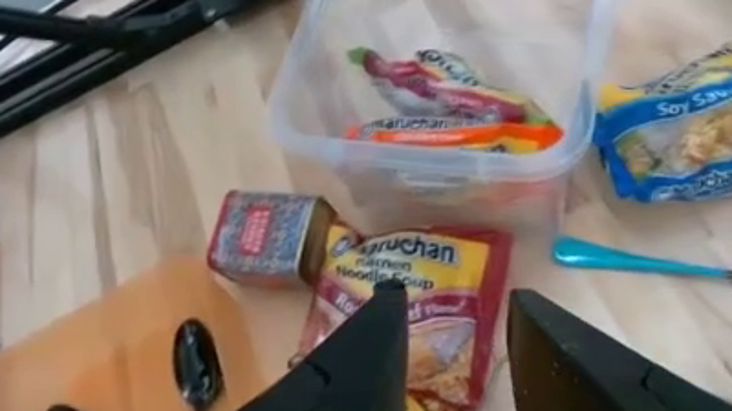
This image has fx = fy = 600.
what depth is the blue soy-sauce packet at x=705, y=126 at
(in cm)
37.4 cm
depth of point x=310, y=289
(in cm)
44.6 cm
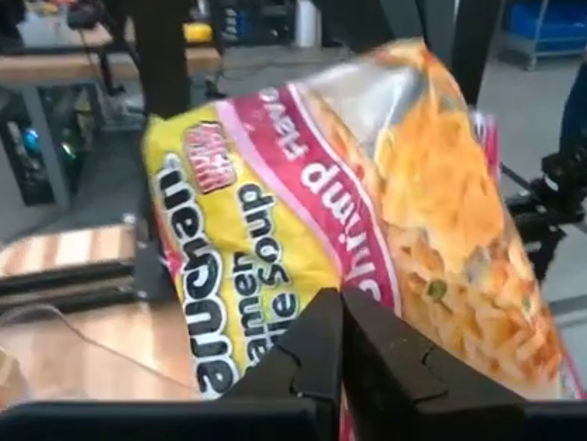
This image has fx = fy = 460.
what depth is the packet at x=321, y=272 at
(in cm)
11.1 cm
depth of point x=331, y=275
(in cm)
11.1 cm
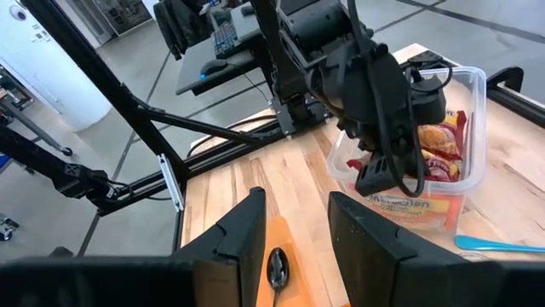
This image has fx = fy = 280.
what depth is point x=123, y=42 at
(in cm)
560.9 cm
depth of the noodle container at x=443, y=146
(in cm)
42.8 cm
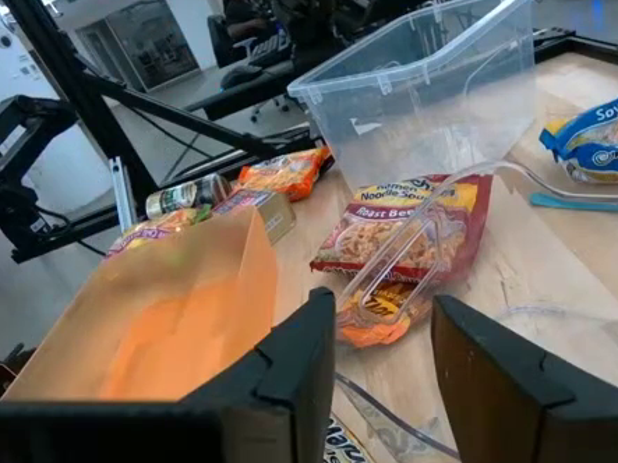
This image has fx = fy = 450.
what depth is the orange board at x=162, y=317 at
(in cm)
48.2 cm
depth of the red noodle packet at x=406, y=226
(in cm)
36.4 cm
